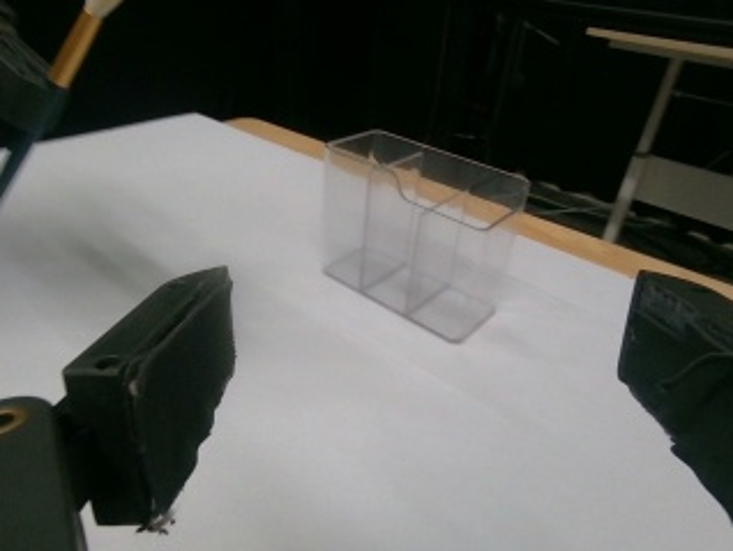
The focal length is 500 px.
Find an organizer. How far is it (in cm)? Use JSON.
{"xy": [390, 208], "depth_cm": 31.9}
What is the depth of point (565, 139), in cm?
206.6
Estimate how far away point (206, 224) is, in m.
0.44
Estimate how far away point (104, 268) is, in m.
0.37
